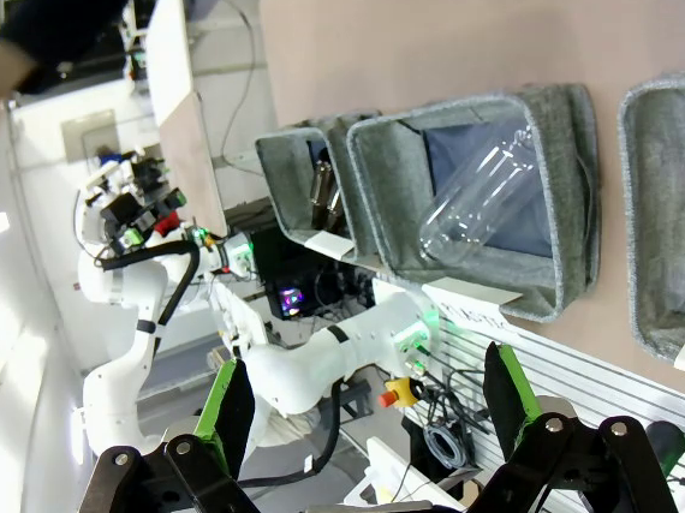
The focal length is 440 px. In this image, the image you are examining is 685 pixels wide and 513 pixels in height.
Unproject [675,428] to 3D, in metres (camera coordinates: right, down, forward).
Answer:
(0.489, 0.252, 0.475)

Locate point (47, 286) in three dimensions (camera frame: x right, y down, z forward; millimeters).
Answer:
(-3718, 364, 4650)

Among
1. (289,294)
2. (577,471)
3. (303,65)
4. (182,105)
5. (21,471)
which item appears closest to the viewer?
(577,471)

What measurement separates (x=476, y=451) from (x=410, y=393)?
0.23m

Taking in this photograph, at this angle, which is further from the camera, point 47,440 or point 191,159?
point 47,440

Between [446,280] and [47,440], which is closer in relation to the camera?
[446,280]

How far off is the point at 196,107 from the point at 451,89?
5.080 ft

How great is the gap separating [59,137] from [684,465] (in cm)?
560.3

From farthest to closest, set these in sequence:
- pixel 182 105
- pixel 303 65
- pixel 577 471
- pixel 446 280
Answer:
pixel 182 105
pixel 303 65
pixel 446 280
pixel 577 471

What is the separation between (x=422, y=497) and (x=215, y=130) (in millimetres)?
1861

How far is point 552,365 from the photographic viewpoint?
26.71 inches

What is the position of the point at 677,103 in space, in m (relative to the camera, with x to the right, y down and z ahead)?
(0.274, -0.127, 0.270)

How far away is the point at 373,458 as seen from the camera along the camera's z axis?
3.951 feet

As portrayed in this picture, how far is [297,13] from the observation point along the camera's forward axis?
780mm

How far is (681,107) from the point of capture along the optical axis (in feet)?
0.89

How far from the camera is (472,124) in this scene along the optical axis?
50.4 cm

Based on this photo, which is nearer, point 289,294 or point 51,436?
point 289,294

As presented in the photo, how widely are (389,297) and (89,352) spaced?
549.1 centimetres

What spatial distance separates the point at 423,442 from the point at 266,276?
1209 millimetres

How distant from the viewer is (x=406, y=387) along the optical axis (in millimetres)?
1075

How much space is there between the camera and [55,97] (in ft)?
13.35

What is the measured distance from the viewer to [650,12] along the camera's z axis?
0.898 feet

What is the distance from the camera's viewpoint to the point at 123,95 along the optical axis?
4425 millimetres
